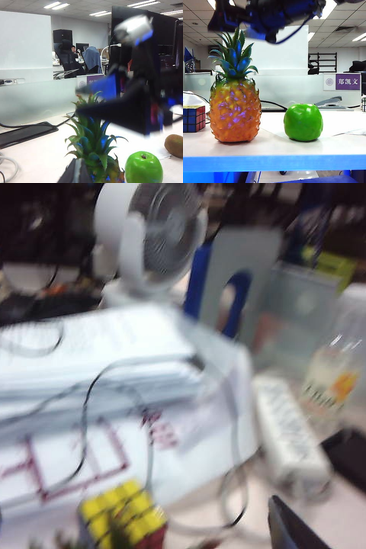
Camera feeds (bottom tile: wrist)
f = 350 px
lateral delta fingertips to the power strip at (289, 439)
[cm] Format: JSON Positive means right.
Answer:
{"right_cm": 15.5}
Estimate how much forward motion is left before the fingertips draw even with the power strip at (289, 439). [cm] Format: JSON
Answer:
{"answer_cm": 25.3}
